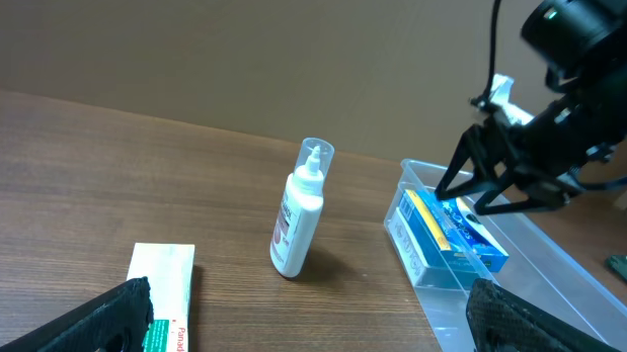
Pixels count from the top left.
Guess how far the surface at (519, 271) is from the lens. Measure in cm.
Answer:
37.6
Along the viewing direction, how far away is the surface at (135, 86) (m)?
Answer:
0.528
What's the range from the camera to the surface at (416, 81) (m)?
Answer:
0.595
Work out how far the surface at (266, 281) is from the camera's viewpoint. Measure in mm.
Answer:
320
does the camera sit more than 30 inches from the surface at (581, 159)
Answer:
no
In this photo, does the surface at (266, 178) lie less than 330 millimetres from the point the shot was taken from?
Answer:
no
